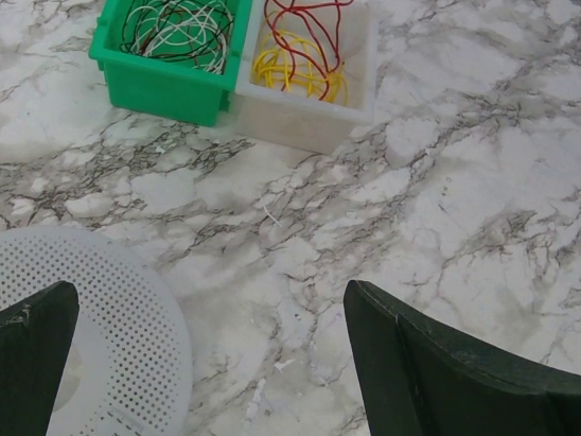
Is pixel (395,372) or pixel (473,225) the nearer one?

pixel (395,372)

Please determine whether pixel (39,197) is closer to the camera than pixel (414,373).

nope

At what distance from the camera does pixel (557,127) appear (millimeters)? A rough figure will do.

575 millimeters

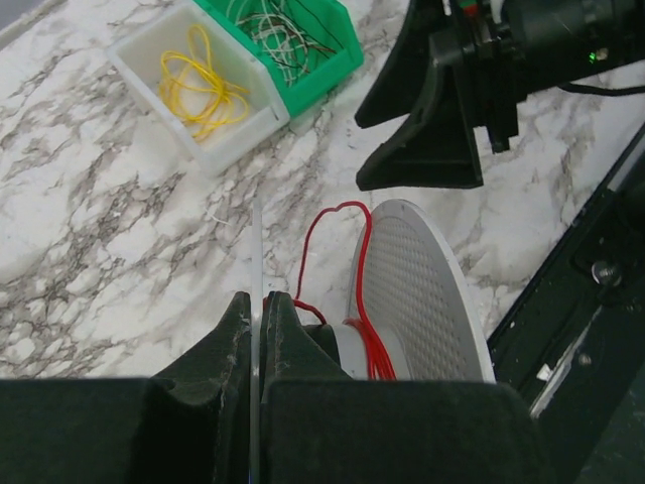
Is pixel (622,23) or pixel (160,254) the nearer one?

pixel (622,23)

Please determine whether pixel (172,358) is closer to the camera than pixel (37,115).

yep

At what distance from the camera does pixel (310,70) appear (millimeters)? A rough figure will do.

549 millimeters

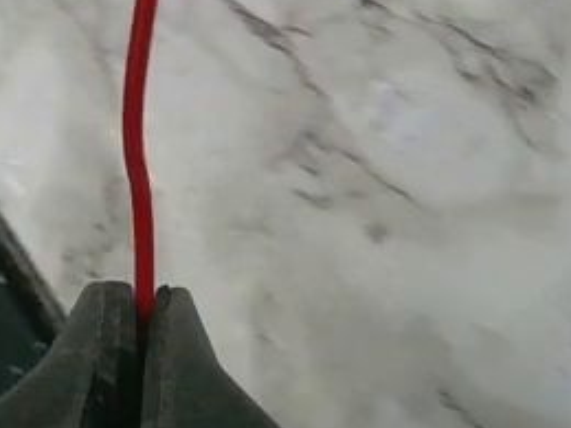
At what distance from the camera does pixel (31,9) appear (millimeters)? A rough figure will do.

235 millimeters

